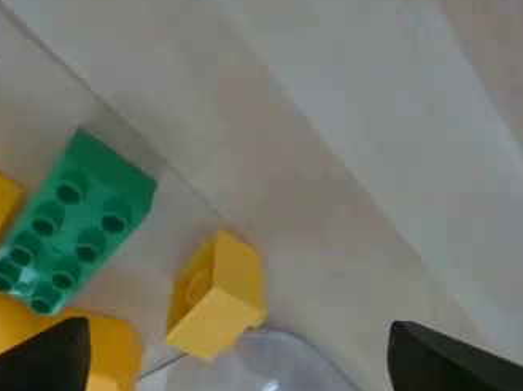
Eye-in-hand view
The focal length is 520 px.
Shove the green brick at (69, 240) away from the small yellow brick at (216, 291): does it go left or right in this picture?
=> Left
The arm sets a ruler down so it separates the small yellow brick at (216, 291) from the green brick at (69, 240). Which side of the ruler is the small yellow brick at (216, 291) on in the image, right or left?
=> Right
